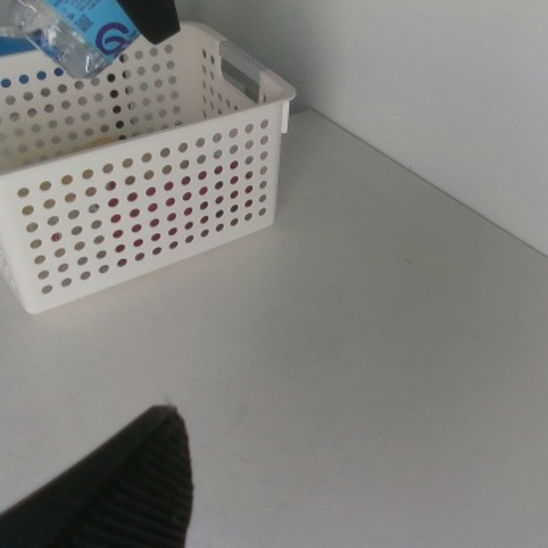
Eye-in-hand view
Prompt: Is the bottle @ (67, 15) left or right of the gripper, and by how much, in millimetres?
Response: left: 189mm

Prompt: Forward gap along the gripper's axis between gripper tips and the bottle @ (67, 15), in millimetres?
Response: roughly 350mm

